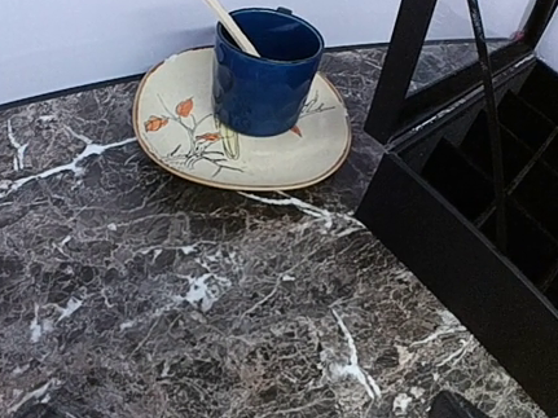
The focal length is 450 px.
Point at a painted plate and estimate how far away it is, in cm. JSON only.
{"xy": [179, 133], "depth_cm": 38.4}
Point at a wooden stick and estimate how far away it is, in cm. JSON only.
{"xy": [222, 14], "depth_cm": 34.6}
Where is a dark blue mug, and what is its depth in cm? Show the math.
Position in the image: (259, 92)
Edge pixels: (214, 68), (313, 75)
Size in the image = √((313 - 214)² + (75 - 68)²) = 99 px
Actual size ≈ 8.1 cm
Depth = focal length × actual size / size in the image = 450 × 8.1 / 99 = 36.8 cm
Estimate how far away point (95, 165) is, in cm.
36.5
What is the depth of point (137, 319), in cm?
28.6
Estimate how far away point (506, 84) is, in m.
0.421
